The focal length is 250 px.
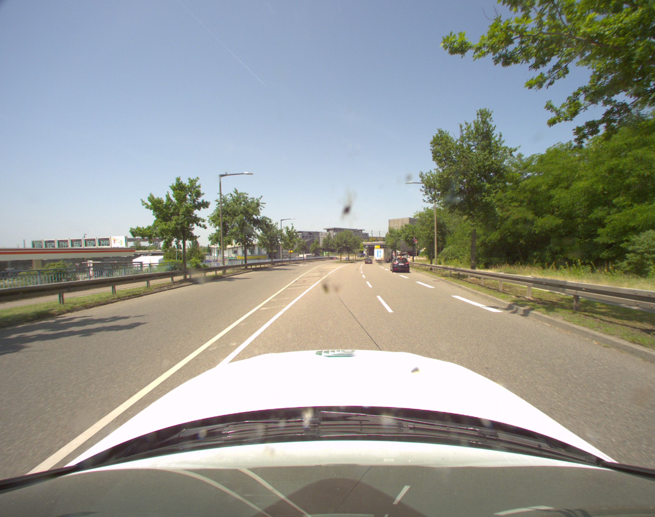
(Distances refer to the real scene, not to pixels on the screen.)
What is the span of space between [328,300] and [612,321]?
707 cm

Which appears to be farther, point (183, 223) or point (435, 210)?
point (435, 210)

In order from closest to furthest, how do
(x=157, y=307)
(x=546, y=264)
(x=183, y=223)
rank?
(x=157, y=307) < (x=183, y=223) < (x=546, y=264)

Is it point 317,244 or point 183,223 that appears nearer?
point 183,223

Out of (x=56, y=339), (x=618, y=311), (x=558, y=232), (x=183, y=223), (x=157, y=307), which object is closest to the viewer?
(x=56, y=339)

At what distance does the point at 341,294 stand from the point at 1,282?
42.4 feet

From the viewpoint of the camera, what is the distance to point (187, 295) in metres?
10.4

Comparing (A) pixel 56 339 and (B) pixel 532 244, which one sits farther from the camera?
(B) pixel 532 244

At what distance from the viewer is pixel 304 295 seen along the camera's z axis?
399 inches

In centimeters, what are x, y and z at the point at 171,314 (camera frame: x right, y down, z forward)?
(-442, 156, 675)

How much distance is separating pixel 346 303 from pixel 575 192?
17.7 meters

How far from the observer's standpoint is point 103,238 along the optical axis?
24.0 m

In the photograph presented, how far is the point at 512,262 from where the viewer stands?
21.8 m

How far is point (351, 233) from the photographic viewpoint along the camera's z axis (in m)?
72.9

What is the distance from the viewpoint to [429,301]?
845 centimetres

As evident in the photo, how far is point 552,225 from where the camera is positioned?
16374 millimetres

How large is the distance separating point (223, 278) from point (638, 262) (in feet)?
78.6

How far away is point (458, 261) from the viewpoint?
1188 inches

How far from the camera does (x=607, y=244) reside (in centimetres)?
1576

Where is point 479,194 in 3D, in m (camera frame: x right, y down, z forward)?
(8.43, -3.56, 14.04)

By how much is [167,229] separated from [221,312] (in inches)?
373

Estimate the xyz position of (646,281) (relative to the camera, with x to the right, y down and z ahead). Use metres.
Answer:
(11.79, 0.90, 9.18)

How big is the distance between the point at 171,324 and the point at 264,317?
2115 mm
